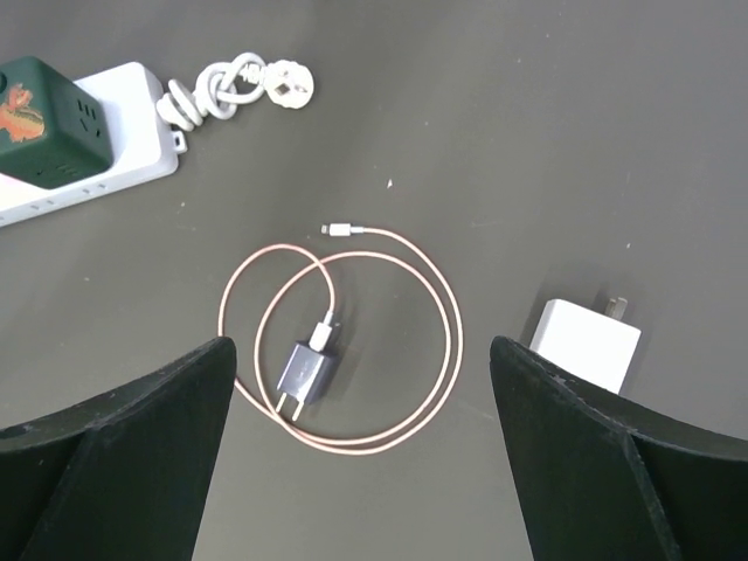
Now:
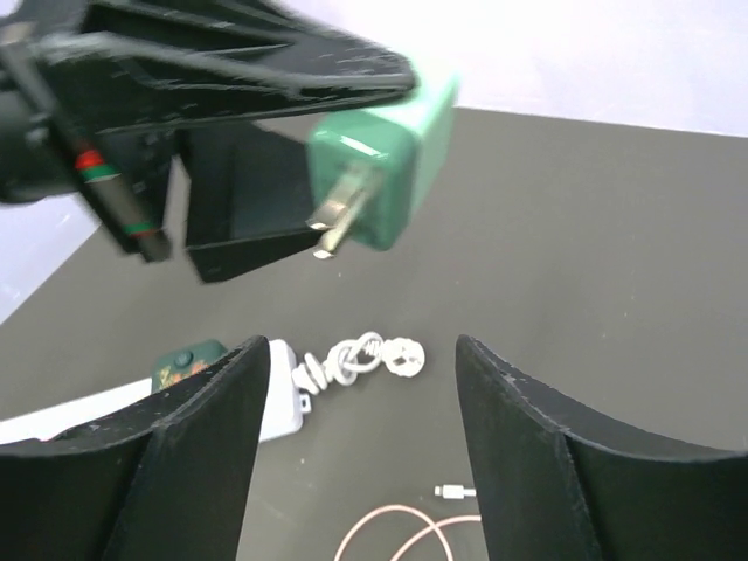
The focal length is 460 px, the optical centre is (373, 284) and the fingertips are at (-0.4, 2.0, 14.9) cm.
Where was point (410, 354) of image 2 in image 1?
[295, 81]
